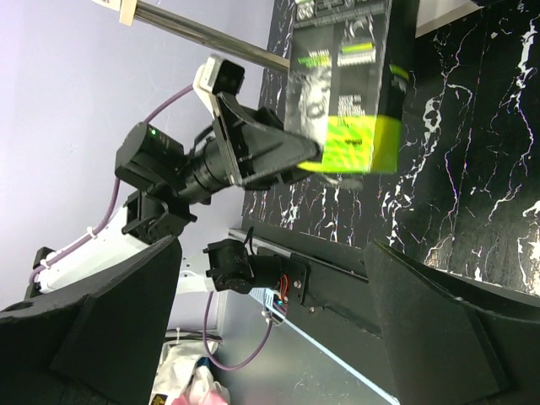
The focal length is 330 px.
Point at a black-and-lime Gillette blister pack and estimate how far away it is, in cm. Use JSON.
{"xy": [351, 52], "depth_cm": 26.6}
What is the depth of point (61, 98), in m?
0.718
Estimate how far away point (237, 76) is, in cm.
38.3
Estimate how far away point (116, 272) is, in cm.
10.3
